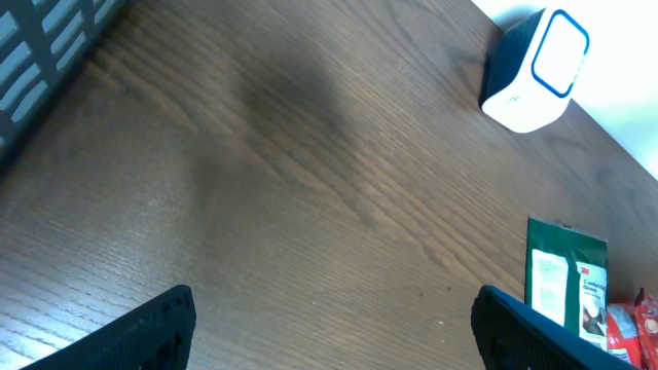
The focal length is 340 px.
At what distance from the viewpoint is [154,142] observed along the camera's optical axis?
24.8cm

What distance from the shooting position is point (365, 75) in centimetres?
34.8

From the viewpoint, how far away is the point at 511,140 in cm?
44.3

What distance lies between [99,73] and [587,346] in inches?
11.78

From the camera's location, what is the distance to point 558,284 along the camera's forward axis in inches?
16.36

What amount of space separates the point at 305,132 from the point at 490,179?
24.8 centimetres

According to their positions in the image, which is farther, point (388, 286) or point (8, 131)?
point (388, 286)

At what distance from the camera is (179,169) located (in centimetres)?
25.2

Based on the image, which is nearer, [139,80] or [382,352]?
[139,80]

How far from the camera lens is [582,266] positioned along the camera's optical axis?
0.438 m

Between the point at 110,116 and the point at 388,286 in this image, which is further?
the point at 388,286

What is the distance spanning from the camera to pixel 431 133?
37.8cm

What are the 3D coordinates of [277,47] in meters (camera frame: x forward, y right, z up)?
(0.306, -0.050, 0.127)

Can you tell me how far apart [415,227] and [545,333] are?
11.16 inches

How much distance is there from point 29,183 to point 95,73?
86 mm

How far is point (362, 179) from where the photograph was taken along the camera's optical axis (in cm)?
32.6

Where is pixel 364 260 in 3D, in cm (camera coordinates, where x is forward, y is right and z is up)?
(31.2, 3.1, -7.0)

